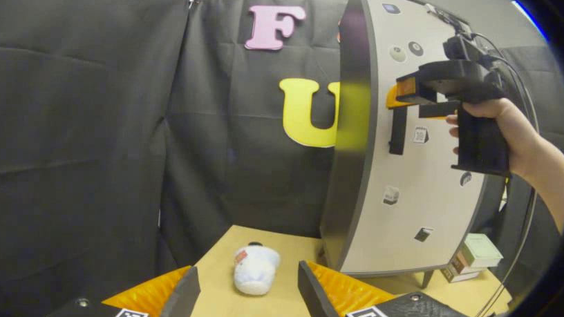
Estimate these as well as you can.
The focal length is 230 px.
the depth at the spot at (374,82)? 399 mm or so.
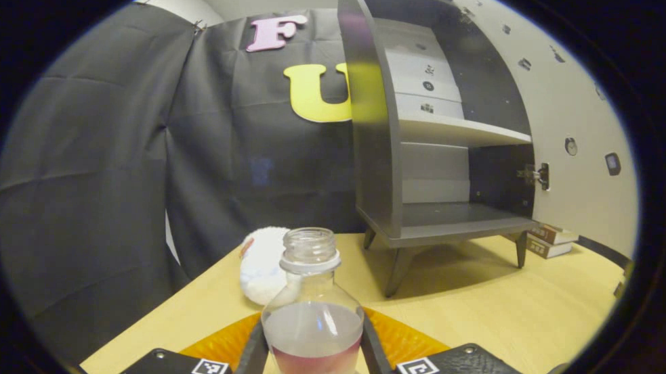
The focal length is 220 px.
the depth at the spot at (438,276)? 407 mm or so.
